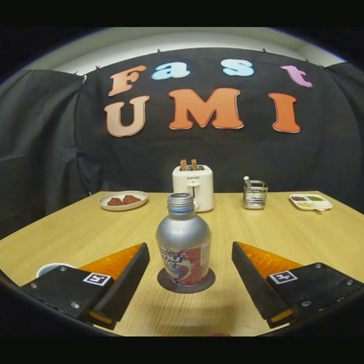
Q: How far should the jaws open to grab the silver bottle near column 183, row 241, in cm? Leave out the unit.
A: 7.2
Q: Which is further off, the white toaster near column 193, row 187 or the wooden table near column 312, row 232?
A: white toaster
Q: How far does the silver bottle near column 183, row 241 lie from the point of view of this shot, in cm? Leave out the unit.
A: 19.0
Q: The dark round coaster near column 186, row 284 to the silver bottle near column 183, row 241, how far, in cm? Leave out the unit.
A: 12.4
